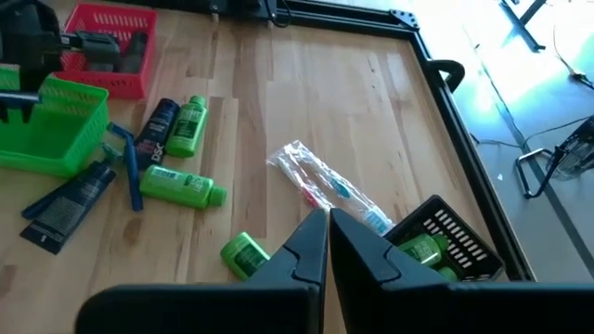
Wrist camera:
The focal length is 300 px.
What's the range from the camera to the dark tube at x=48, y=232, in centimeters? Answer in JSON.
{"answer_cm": 31.4}
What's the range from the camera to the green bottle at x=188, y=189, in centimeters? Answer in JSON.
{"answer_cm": 35.3}
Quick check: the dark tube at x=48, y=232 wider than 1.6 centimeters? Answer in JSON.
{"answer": true}
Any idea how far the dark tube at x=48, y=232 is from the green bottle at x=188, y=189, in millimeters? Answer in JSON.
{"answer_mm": 147}
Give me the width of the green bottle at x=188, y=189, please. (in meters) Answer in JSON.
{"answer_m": 0.036}
